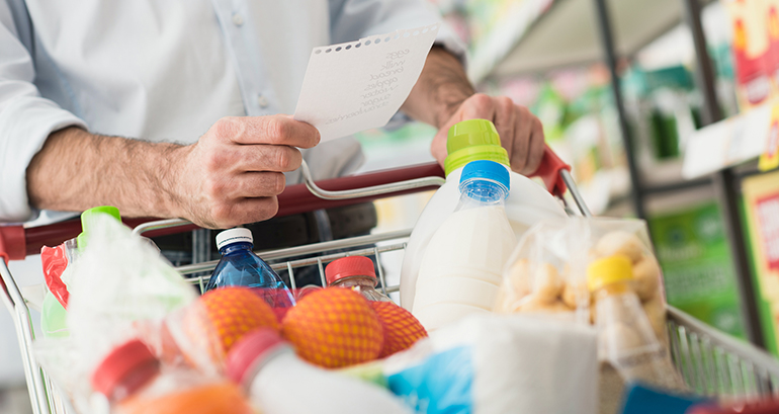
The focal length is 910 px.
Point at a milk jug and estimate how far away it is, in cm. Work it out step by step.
Position in the image: (447, 196)
Opposite edges: (401, 269), (508, 160)
Size in the image = √((508 - 401)² + (269 - 160)²) = 153 px
True size ≈ 15.1 cm
Distance from the camera = focal length · true size / size in the image = 910 · 15.1 / 153 = 89.8 cm
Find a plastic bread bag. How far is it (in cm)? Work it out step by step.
Position in the image: (568, 264)
Opposite edges: (505, 272), (659, 266)
Size in the image = √((659 - 505)² + (272 - 266)²) = 154 px
True size ≈ 11.6 cm
Distance from the camera = focal length · true size / size in the image = 910 · 11.6 / 154 = 68.5 cm
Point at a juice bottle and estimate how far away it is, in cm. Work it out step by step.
Position in the image: (627, 326)
Opposite edges: (597, 260), (656, 386)
Size in the image = √((656 - 597)² + (386 - 260)²) = 139 px
True size ≈ 9.7 cm
Distance from the camera = focal length · true size / size in the image = 910 · 9.7 / 139 = 63.5 cm
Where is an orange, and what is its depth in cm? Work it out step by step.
Position in the image: (334, 328)
Opposite edges: (283, 321), (382, 336)
Size in the image = √((382 - 283)² + (336 - 321)²) = 100 px
True size ≈ 7.1 cm
Distance from the camera = focal length · true size / size in the image = 910 · 7.1 / 100 = 64.6 cm
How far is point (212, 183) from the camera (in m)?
0.939
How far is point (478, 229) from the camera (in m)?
0.814
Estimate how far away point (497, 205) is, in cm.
83.9
